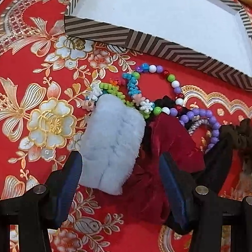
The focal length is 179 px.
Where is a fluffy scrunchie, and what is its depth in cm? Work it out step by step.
Pixel: (112, 146)
Opposite edges: (94, 188), (125, 105)
Size in the image = sqrt((125 - 94)^2 + (188 - 105)^2) = 89 px
Actual size: about 7.5 cm
Distance = focal length * actual size / size in the image = 179 * 7.5 / 89 = 15.1 cm
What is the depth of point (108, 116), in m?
0.15
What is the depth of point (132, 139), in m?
0.15
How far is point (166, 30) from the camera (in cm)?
24.0
